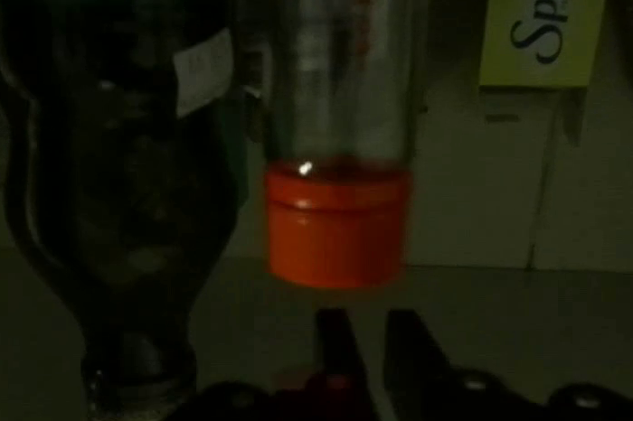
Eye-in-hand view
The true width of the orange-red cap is 1 inch.
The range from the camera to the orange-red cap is 5 inches.
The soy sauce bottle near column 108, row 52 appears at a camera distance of 6 inches.
